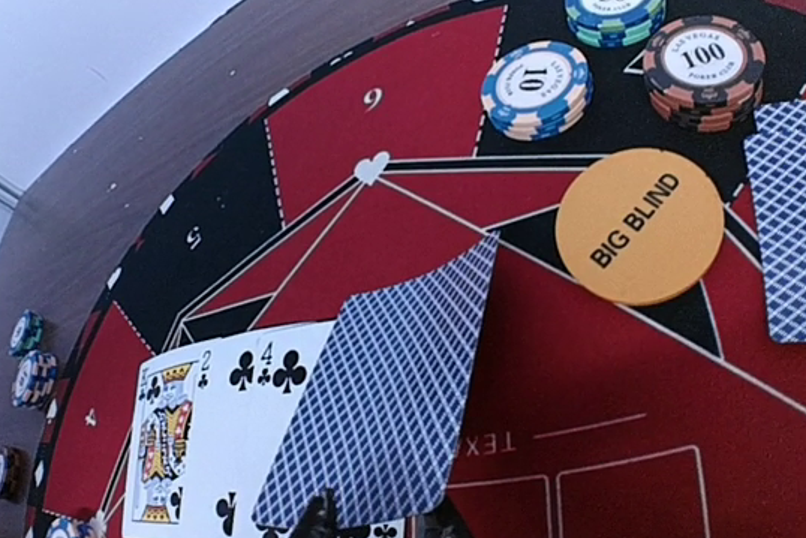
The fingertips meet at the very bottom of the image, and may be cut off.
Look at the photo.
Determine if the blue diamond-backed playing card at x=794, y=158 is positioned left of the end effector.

no

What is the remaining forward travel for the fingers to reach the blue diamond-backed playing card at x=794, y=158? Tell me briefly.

Something like 0.044 m.

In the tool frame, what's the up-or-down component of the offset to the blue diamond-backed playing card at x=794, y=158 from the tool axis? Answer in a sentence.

Moving 0.067 m up aligns it.

